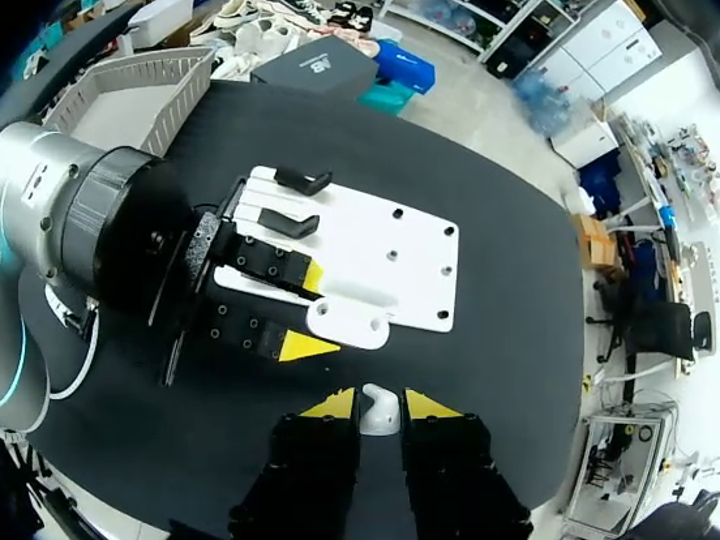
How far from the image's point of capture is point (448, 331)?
347 millimetres

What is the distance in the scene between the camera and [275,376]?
10.94 inches

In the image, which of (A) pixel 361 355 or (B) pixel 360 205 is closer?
(A) pixel 361 355

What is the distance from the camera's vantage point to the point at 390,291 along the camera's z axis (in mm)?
331

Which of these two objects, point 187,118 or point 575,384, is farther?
point 575,384

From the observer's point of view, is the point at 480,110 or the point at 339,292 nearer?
the point at 339,292

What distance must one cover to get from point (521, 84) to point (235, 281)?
3228mm

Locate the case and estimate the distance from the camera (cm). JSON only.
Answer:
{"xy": [348, 320], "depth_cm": 16.0}

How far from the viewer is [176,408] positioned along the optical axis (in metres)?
0.23

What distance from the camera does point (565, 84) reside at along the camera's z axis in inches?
71.31

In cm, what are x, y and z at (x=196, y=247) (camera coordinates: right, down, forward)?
(-9.1, -1.4, 13.4)

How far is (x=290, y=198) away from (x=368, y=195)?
103mm

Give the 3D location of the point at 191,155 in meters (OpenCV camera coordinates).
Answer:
(-0.241, -0.164, 0.313)

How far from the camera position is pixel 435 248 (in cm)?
36.4

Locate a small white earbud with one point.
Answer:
[376, 412]

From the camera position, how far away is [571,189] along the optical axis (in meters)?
1.94

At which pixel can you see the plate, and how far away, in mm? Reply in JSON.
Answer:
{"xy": [389, 255], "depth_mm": 334}

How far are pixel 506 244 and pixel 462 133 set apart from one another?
1.58 m

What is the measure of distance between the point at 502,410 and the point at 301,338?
35.9cm

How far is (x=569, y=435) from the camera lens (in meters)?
0.37
